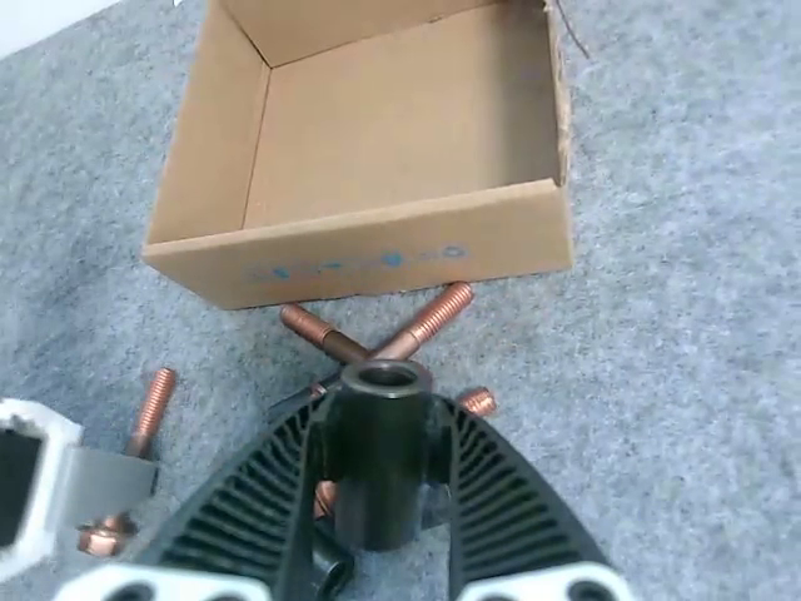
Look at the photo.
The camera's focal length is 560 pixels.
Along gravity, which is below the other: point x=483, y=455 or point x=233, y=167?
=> point x=233, y=167
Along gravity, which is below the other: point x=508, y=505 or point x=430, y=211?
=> point x=430, y=211
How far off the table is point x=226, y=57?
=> 34 mm
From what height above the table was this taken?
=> 191 mm
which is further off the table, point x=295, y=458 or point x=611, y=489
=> point x=295, y=458
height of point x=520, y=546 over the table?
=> 100 mm
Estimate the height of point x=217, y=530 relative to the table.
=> 115 mm
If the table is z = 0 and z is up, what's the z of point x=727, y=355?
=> 0 mm
